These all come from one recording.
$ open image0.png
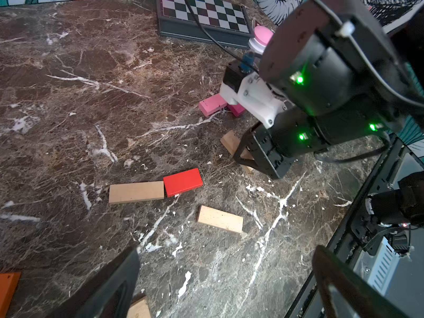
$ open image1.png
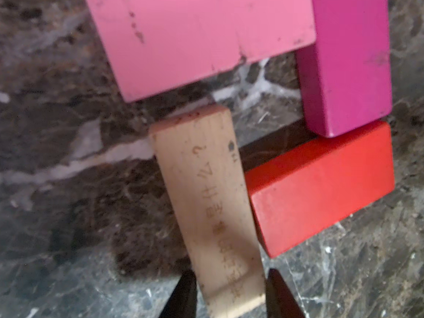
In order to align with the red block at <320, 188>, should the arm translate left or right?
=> right
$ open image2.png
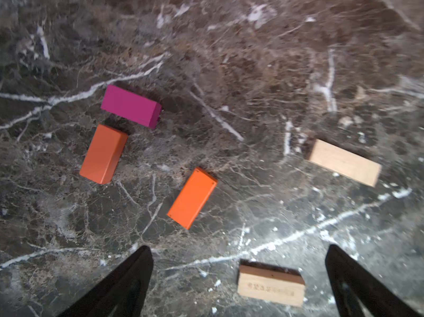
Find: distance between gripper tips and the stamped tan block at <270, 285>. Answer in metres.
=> 0.141 m
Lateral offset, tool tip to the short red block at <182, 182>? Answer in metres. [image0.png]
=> left: 0.067 m
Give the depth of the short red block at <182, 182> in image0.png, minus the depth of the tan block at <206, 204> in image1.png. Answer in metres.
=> 0.214 m
